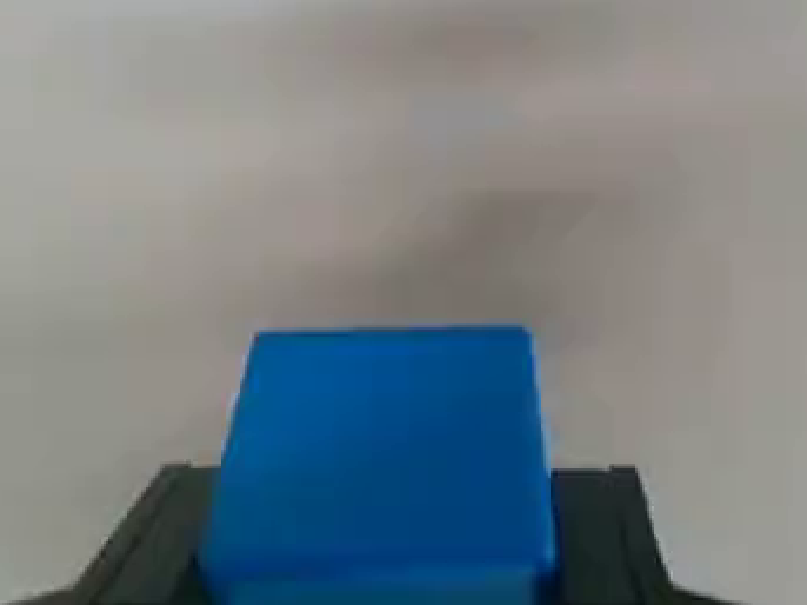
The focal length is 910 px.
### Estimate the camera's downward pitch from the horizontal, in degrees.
64 degrees

